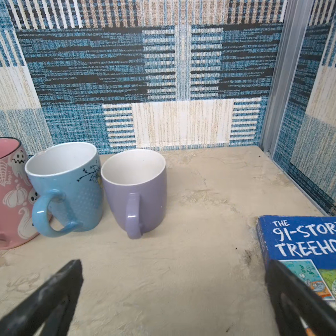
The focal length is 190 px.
end effector advance needed to reach the book at 331,262 (cm) ... 7.2
left or right from the gripper to the book at 331,262 ... right
